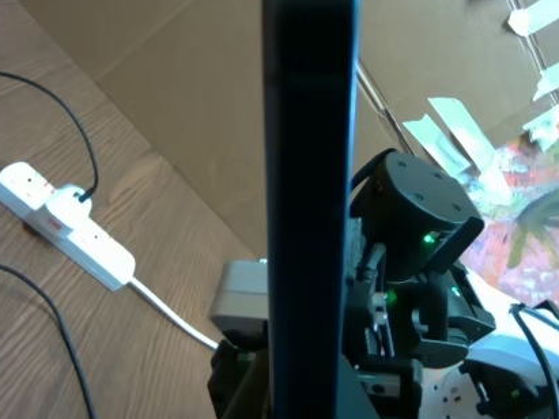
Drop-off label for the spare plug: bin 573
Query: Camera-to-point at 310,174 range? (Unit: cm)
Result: 5.2 centimeters
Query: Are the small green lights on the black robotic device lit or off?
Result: The small green lights are lit.
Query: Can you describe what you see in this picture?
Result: A dark vertical bar blocks the middle of the view, with a white power strip on a wood-grain surface to the left, and black robotic hardware with green lights, brown cardboard and strips of pale tape to the right.
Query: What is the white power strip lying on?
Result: A brown wood-grain surface
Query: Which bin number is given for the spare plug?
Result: Bin 573
